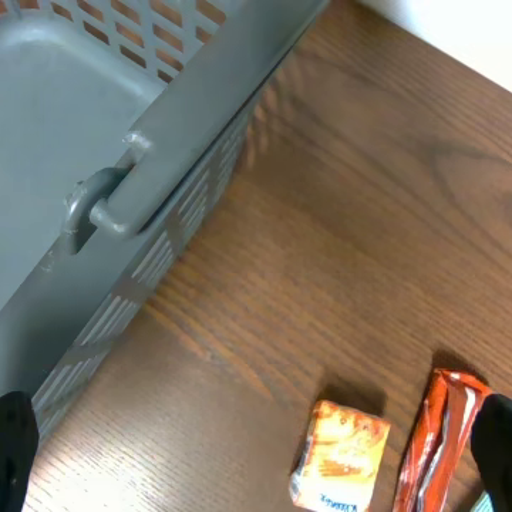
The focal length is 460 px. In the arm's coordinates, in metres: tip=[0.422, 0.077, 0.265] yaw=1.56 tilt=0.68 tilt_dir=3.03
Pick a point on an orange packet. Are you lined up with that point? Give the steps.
Orange packet: pixel (334, 477)
Where the gripper would land if it went straight down: (218, 376)
Offset right in the image ≈ 0.083 m
Offset up in the image ≈ -0.067 m
Image right, in the arm's axes = (cos(yaw), sin(yaw)) = (cos(1.56), sin(1.56)) = (0.011, 1.000)
Image up, in the arm's axes = (-sin(yaw), cos(yaw)) = (-1.000, 0.011)
Move = offset right · image right + offset up · image up = 0.083 · (0.011, 1.000) + (-0.067) · (-1.000, 0.011) = (0.068, 0.082) m
Target = tip + move = (0.422, 0.077) + (0.068, 0.082) = (0.490, 0.159) m
Distance to move = √(0.068² + 0.082²) = 0.107 m
Lined up (within 0.02 m)? 0.107 ≥ 0.02, so no
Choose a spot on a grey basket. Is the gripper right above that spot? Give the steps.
Grey basket: pixel (12, 171)
Where the gripper would land if it went straight down: (218, 376)
Offset right in the image ≈ -0.155 m
Offset up in the image ≈ 0.143 m
Image right, in the arm's axes = (cos(yaw), sin(yaw)) = (cos(1.56), sin(1.56)) = (0.011, 1.000)
Image up, in the arm's axes = (-sin(yaw), cos(yaw)) = (-1.000, 0.011)
Move = offset right · image right + offset up · image up = -0.155 · (0.011, 1.000) + 0.143 · (-1.000, 0.011) = (-0.145, -0.153) m
Target = tip + move = (0.422, 0.077) + (-0.145, -0.153) = (0.277, -0.076) m
Distance to move = √((-0.145)² + (-0.153)²) = 0.211 m
Lined up (within 0.02 m)? 0.211 ≥ 0.02, so no
